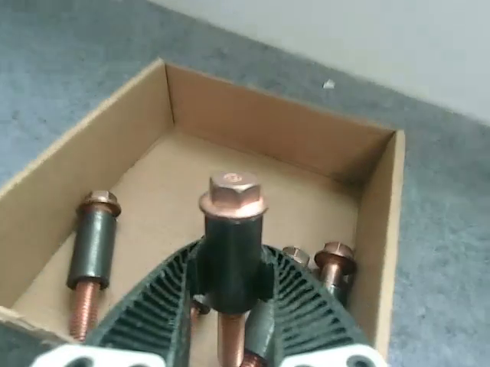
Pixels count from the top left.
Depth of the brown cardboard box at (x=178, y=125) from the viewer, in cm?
Looks like 23.8 centimeters.
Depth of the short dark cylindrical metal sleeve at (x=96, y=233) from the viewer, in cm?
Looks like 16.6 centimeters.
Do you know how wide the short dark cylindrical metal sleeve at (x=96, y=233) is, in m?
Close to 0.017 meters.
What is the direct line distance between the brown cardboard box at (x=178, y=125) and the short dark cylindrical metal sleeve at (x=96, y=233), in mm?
I get 99 millimeters.
